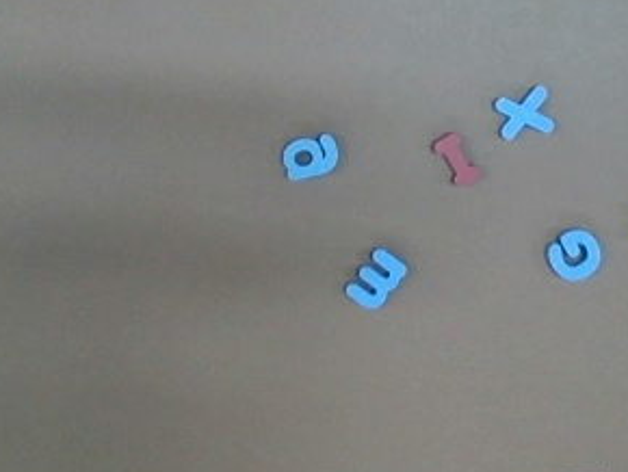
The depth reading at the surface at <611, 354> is 52.9 centimeters.
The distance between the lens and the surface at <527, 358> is 53.3 centimeters.
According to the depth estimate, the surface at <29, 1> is 49.8 centimeters from the camera.
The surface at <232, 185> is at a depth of 51.8 centimeters.
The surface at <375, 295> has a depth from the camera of 52.6 centimeters.
